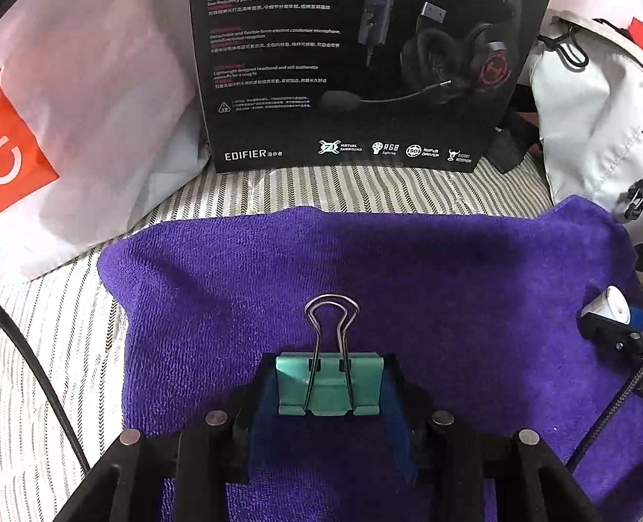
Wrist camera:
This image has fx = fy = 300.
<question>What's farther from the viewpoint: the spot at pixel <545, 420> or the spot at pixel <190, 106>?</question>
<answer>The spot at pixel <190, 106></answer>
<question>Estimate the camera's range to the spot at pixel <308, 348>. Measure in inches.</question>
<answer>4.9 inches</answer>
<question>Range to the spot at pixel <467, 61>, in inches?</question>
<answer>5.4 inches</answer>
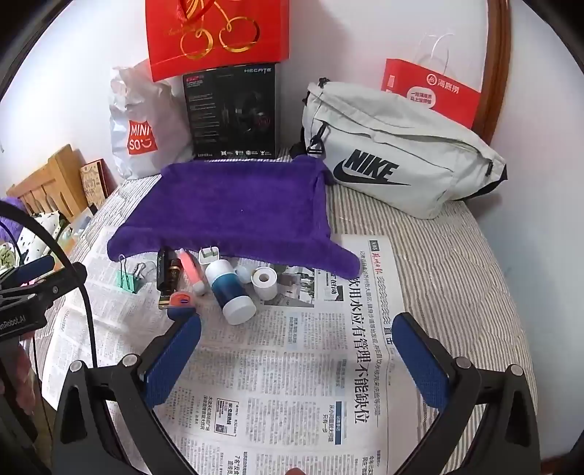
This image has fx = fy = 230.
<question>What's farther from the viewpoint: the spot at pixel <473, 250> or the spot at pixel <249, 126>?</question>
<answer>The spot at pixel <249, 126></answer>
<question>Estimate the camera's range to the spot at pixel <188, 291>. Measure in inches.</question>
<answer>10.5 inches</answer>
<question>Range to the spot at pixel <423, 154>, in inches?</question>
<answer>12.1 inches</answer>
